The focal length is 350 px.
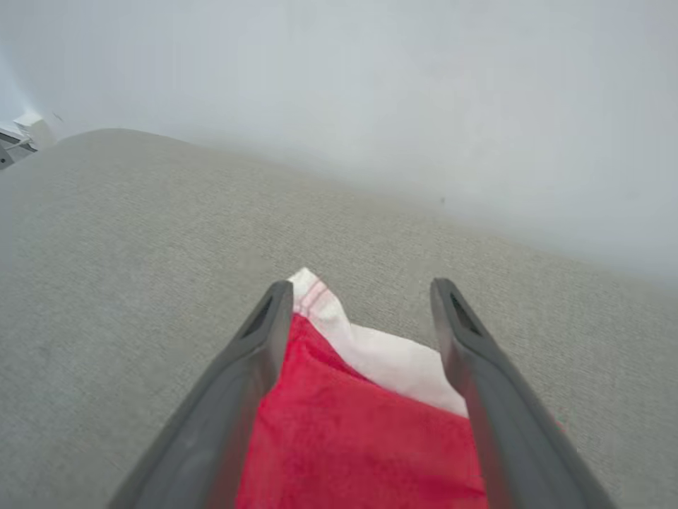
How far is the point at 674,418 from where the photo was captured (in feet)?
0.621

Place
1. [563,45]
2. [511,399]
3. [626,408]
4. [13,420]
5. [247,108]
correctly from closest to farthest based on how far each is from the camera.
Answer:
[511,399], [626,408], [13,420], [563,45], [247,108]

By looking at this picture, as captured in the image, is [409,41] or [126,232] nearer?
[126,232]

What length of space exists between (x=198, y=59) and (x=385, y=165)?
0.345 meters

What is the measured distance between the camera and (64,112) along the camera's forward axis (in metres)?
0.904

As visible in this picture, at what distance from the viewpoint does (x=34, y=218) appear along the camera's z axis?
38.3 cm

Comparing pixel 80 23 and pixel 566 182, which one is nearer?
pixel 566 182

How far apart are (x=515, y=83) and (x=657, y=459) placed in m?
0.377

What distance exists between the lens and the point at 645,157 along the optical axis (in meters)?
0.351

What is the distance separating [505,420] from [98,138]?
2.027 feet

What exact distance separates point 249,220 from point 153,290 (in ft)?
0.354

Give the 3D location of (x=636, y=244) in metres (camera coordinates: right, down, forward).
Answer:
(0.387, -0.014, 0.409)

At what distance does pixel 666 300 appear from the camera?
0.263 meters

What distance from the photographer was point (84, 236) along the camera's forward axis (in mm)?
350

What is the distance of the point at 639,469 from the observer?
17.1 cm

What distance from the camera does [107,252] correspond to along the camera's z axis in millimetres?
330

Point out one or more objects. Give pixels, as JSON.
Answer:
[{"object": "red cloth", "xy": [360, 439]}]

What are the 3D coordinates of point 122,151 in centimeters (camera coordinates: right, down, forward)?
(-27.8, -13.1, 47.7)
